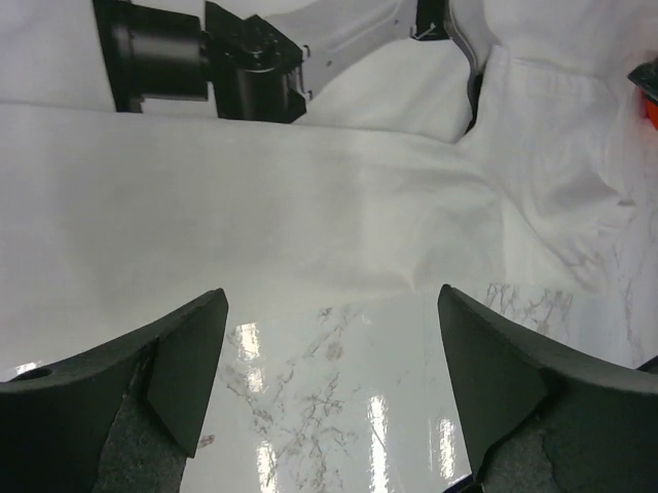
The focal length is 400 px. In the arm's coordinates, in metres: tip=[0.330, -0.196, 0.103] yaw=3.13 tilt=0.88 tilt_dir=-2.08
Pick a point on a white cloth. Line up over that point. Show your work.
White cloth: pixel (134, 213)
Spot straight below the gripper: (251, 262)
Gap right in the picture ≈ -0.059 m
Gap up in the picture ≈ 0.029 m
Picture right, in the arm's axes = (cos(yaw), sin(yaw)) = (cos(3.13), sin(3.13)) = (-1.000, 0.012)
Picture up, in the arm's axes = (-sin(yaw), cos(yaw)) = (-0.012, -1.000)
Move = gap right × picture right + gap up × picture up = -0.059 × (-1.000, 0.012) + 0.029 × (-0.012, -1.000) = (0.059, -0.030) m
New position = tip + move = (0.330, -0.196) + (0.059, -0.030) = (0.389, -0.226) m
Length of the move = √(0.059² + (-0.030)²) = 0.066 m
Lined up before the move (within 0.02 m)? 0.066 ≥ 0.02, so no
